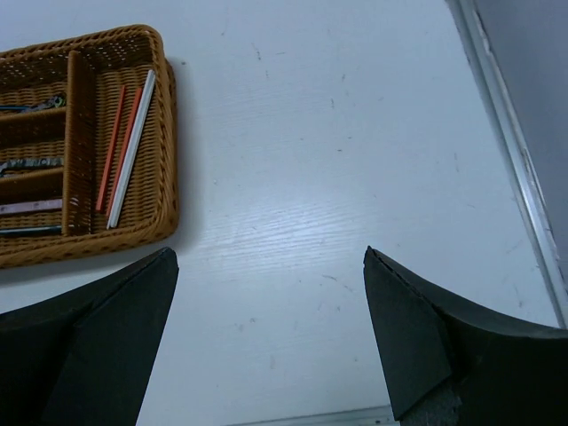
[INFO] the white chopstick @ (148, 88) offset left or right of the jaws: Left by 186 millimetres.
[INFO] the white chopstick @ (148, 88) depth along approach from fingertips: 364 millimetres.
